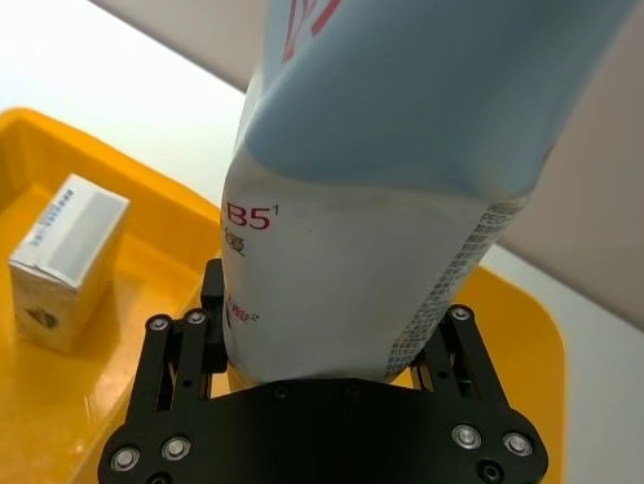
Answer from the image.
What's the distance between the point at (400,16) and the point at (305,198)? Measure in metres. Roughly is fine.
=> It comes to 0.03 m.
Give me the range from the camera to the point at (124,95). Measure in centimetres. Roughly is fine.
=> Roughly 44 cm.
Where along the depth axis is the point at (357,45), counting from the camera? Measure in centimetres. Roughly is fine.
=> Maybe 7 cm.
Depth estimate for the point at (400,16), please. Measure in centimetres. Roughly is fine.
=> Looks like 7 cm.
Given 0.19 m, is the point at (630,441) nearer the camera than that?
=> No.
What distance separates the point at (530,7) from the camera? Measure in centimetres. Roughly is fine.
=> 6 cm.
